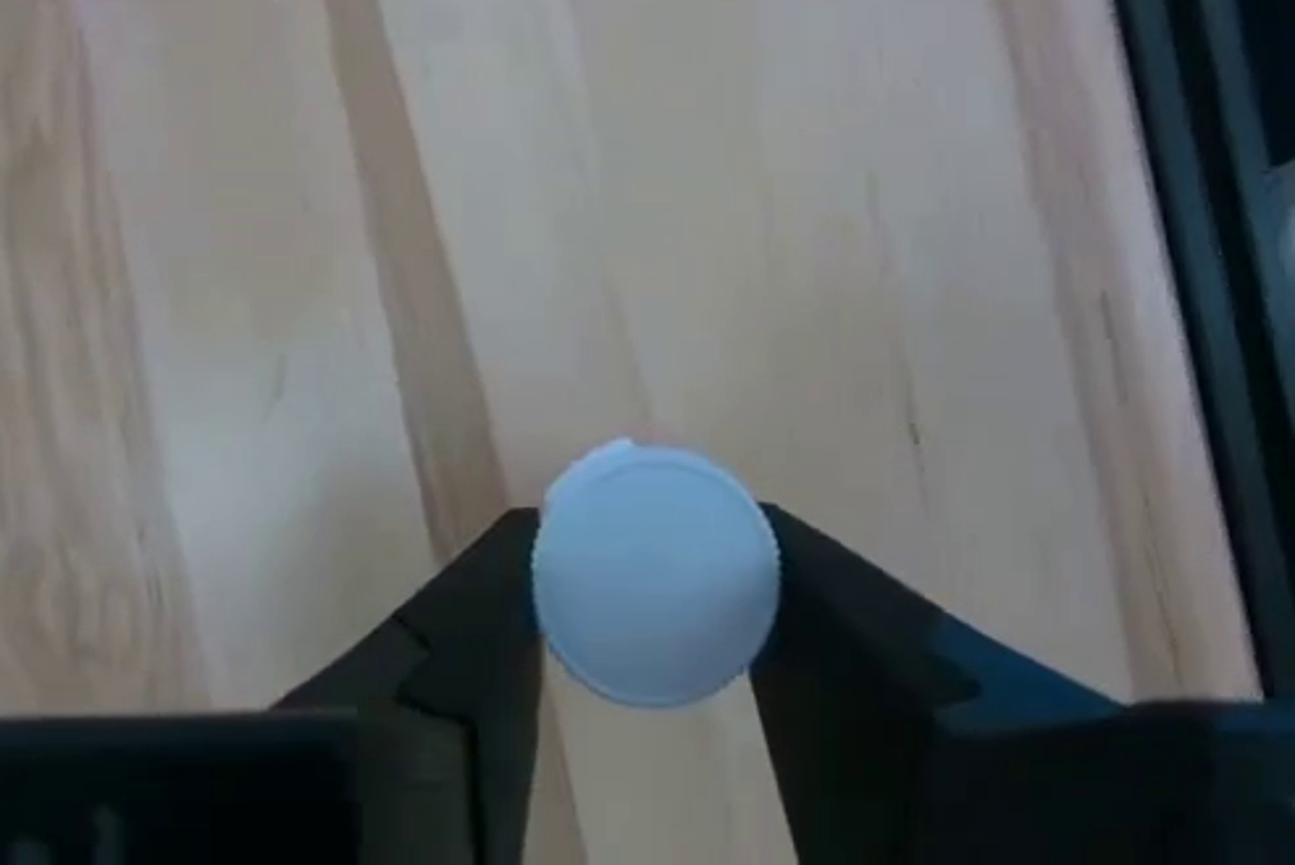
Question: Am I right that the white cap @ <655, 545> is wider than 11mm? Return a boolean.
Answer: True

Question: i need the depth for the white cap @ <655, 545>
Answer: The depth is 8.8cm.

